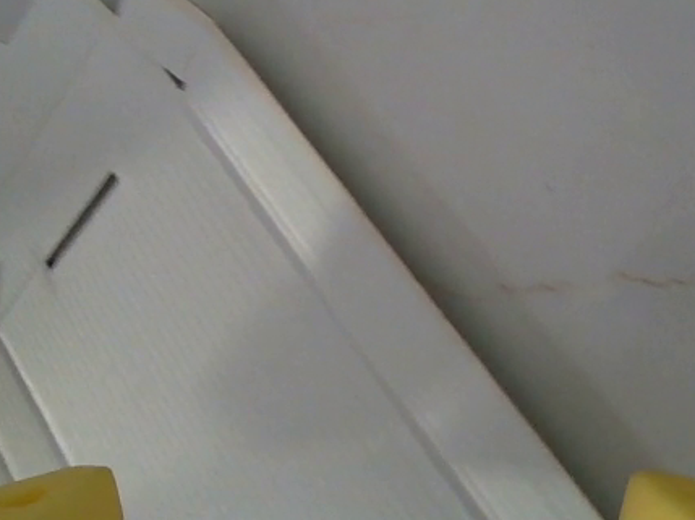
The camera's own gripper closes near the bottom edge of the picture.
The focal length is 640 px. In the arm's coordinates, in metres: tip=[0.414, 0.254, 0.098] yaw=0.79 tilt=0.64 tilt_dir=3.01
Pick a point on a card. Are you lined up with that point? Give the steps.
Card: at (217, 417)
Spot straight below the gripper: (495, 405)
Error right in the image ≈ -0.091 m
Error up in the image ≈ -0.012 m
Image right, in the arm's axes = (cos(yaw), sin(yaw)) = (cos(0.79), sin(0.79)) = (0.704, 0.710)
Image up, in the arm's axes = (-sin(yaw), cos(yaw)) = (-0.710, 0.704)
Move = error right × image right + error up × image up = -0.091 × (0.704, 0.710) + (-0.012) × (-0.710, 0.704) = (-0.056, -0.073) m
Target = tip + move = (0.414, 0.254) + (-0.056, -0.073) = (0.358, 0.181) m
Distance to move = √((-0.056)² + (-0.073)²) = 0.092 m
Lined up (within 0.02 m)? 0.092 ≥ 0.02, so no
